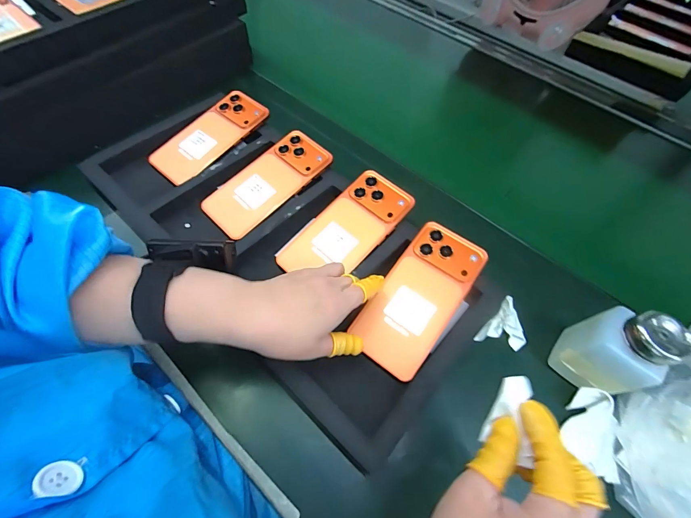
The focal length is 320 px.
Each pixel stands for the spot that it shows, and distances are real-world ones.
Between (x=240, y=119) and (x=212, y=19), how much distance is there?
0.190 metres

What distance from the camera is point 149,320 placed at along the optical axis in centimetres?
23.0

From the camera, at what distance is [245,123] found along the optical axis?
44.9 cm

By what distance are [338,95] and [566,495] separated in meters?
0.963

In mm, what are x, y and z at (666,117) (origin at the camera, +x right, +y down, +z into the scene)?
(586, -259, 590)

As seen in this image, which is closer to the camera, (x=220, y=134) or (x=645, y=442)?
(x=645, y=442)

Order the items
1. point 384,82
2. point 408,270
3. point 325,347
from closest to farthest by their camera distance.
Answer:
point 325,347
point 408,270
point 384,82

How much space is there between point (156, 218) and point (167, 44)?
0.923 ft

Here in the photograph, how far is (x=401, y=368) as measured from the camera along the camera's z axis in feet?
0.991

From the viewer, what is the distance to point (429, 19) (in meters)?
0.749

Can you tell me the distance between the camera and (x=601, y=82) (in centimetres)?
62.8

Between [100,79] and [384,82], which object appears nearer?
[100,79]

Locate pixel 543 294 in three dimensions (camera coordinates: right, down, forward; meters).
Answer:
(0.231, 0.041, 0.376)

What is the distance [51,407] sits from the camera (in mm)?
182

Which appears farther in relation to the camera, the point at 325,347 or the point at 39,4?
the point at 39,4

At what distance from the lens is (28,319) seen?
0.204 meters

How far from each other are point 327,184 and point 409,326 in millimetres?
202

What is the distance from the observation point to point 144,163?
0.436m

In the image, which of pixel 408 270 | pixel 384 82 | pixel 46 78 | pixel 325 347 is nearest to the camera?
pixel 325 347

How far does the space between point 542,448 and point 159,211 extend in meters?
0.415

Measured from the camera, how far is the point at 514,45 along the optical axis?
67.5 centimetres

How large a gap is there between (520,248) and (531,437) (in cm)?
27.8

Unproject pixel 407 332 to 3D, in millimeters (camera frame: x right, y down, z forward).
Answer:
(61, 72, 316)
